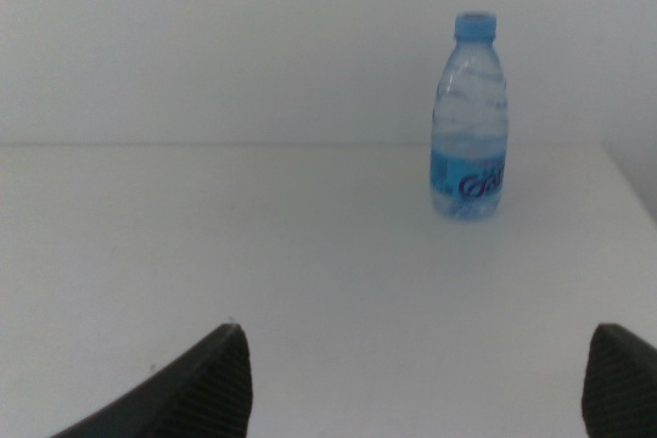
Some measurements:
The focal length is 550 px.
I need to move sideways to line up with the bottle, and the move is 6 centimetres right.
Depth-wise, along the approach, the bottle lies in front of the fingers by 34 centimetres.
